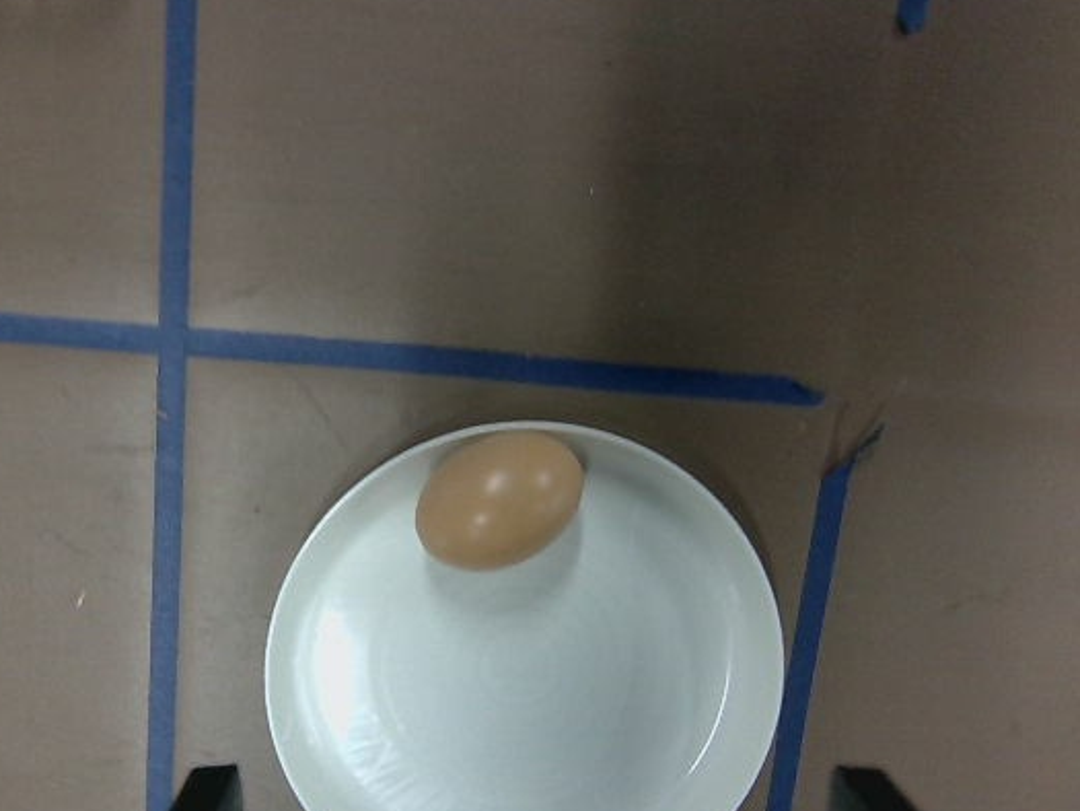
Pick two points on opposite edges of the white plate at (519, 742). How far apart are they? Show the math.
Real span ≈ 18.2 cm
Edge pixels: (266, 670), (780, 670)
Apparent span = 780 − 266 = 514 px
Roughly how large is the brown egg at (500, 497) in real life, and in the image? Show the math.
Real span ≈ 5.5 cm
Edge pixels: (440, 558), (557, 441)
Apparent span = √((557 − 440)² + (558 − 441)²) = 165 px
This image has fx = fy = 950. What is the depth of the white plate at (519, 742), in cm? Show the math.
Depth = focal length × real span / apparent span = 950 × 18.2 / 514 = 33.6 cm
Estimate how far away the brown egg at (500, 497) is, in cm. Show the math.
Depth = focal length × real span / apparent span = 950 × 5.5 / 165 = 31.7 cm
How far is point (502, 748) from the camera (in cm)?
35.5
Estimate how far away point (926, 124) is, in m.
0.318
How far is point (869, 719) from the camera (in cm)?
36.0
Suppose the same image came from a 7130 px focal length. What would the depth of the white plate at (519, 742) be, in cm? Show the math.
Depth = focal length × real span / apparent span = 7130 × 18.2 / 514 = 252.5 cm
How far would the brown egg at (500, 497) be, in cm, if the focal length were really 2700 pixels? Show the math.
Depth = focal length × real span / apparent span = 2700 × 5.5 / 165 = 90.0 cm
